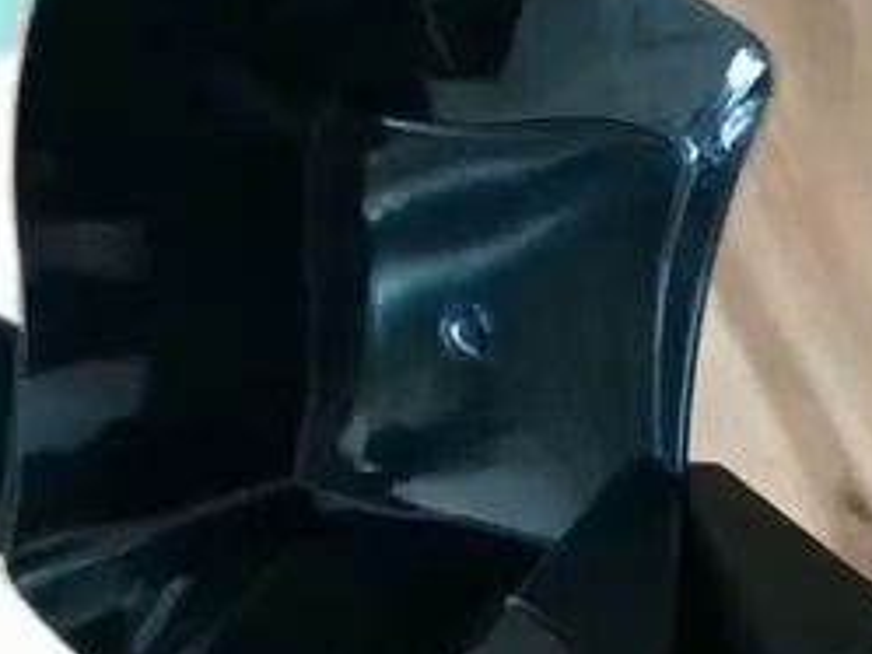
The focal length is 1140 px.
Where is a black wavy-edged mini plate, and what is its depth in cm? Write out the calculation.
Location: (386, 141)
Opposite edges: (21, 267), (689, 390)
Apparent size = √((689 - 21)² + (390 - 267)²) = 679 px
Actual size ≈ 7.2 cm
Distance = focal length × actual size / apparent size = 1140 × 7.2 / 679 = 12.1 cm
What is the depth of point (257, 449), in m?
0.125
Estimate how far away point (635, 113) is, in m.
0.106
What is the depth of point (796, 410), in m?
0.223
